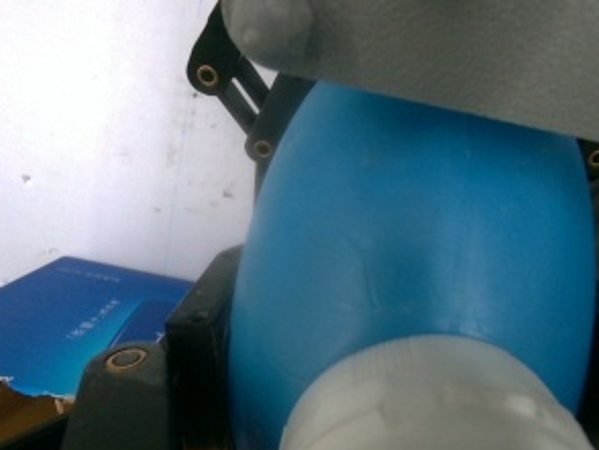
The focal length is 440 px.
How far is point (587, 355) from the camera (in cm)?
7.9
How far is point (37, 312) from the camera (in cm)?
27.5
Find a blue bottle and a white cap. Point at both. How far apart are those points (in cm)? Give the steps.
Blue bottle: pixel (422, 233), depth ≈ 6.9 cm
White cap: pixel (426, 412), depth ≈ 5.1 cm
Gap across the image ≈ 2.1 cm
Depth gap = 6.9 - 5.1 = 1.8 cm
Total distance = √(gap across the image² + depth gap²) = √(2.1² + 1.8²) = 2.8 cm
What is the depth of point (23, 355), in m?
0.233
